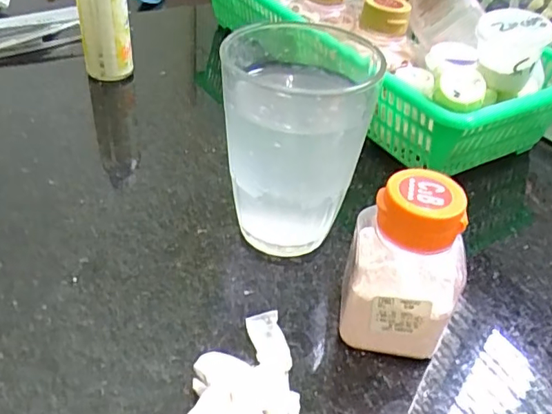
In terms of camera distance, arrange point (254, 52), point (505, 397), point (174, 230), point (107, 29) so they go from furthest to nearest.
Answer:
1. point (107, 29)
2. point (174, 230)
3. point (254, 52)
4. point (505, 397)

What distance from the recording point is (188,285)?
0.813 ft

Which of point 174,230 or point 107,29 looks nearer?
point 174,230

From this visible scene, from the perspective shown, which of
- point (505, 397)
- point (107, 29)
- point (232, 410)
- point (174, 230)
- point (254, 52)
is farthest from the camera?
point (107, 29)

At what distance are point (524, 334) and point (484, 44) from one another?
158 mm

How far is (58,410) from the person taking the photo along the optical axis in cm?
19.8

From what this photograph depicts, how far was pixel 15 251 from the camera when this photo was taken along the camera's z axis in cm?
25.6

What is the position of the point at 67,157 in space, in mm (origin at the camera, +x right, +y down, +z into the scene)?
(-120, -28, 316)

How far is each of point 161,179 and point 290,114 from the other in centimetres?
12.2

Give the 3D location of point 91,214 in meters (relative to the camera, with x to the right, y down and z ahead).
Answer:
(-0.093, 0.004, 0.278)

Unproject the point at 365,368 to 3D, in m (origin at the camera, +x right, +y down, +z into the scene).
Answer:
(0.036, 0.065, 0.221)

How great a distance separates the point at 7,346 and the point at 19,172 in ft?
0.388

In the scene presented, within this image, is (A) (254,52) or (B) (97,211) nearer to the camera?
(A) (254,52)

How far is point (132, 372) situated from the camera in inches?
8.38

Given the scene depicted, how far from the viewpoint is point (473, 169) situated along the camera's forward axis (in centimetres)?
33.0

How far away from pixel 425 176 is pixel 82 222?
0.551 ft

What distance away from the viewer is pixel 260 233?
263mm

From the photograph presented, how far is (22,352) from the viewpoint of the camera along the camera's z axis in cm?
21.4

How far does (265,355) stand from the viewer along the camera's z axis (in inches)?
8.80

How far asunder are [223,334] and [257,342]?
0.015 m

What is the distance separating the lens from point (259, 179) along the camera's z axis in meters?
0.234

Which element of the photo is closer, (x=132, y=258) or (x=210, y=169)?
(x=132, y=258)

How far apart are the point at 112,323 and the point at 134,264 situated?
0.034m
